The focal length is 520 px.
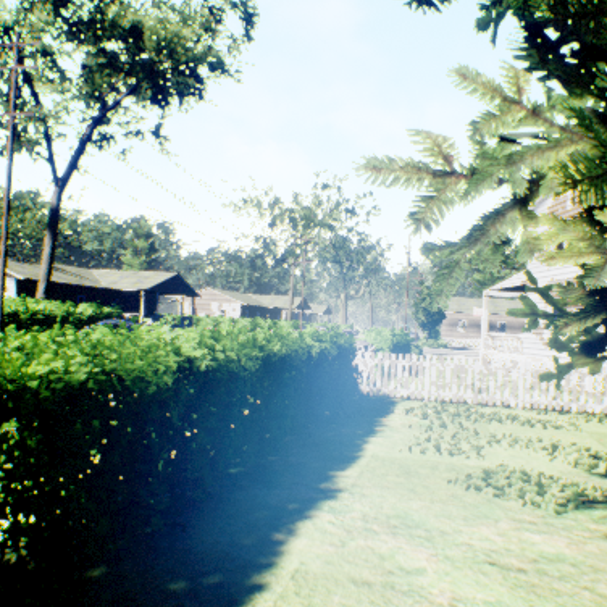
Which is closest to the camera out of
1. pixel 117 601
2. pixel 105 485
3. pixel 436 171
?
pixel 117 601

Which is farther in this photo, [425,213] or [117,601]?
[425,213]

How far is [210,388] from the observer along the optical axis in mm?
5635

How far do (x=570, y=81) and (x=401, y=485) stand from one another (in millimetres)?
5419

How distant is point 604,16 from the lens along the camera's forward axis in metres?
2.41

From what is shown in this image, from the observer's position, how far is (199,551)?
4.48 meters

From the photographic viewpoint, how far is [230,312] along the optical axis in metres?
80.1

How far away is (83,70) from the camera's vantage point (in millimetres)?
28276

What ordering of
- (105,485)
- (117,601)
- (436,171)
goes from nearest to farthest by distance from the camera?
(117,601) < (105,485) < (436,171)

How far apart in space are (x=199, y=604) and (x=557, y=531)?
363cm

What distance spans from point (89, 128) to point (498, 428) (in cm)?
2744

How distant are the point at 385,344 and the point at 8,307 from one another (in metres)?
16.6

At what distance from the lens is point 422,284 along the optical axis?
181ft

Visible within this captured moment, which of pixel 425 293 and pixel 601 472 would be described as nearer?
pixel 601 472

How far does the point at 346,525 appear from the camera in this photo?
5.11m

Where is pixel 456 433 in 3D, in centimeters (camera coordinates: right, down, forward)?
(299, 254, 975)

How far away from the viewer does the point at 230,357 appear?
593cm

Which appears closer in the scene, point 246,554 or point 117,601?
point 117,601

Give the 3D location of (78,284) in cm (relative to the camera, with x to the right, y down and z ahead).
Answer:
(-2026, -158, 4909)

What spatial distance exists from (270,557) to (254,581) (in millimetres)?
425

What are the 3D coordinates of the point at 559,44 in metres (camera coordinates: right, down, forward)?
(3.24, -3.25, 6.34)

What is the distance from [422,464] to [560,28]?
6.36 m

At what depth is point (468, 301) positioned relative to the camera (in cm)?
6941
